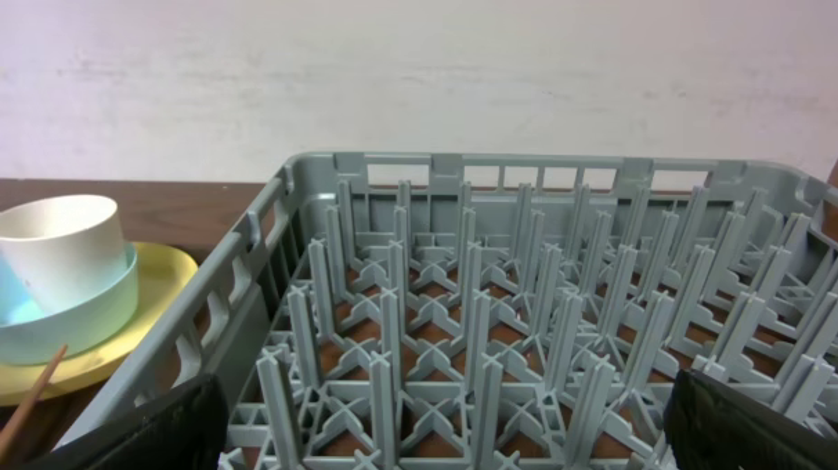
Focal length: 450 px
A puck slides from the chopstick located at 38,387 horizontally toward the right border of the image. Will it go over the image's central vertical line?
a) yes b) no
a) yes
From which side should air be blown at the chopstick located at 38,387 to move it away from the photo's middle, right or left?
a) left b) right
b) right
